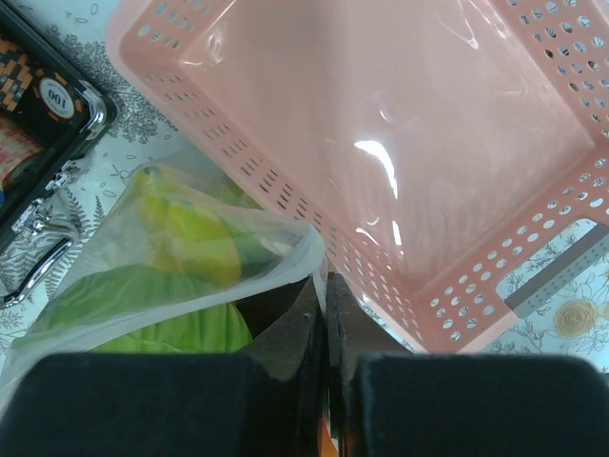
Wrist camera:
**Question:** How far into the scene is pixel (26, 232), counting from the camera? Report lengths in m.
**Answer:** 0.342 m

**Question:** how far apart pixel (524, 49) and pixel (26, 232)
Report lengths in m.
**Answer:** 0.410 m

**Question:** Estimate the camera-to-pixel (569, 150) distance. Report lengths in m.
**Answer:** 0.309 m

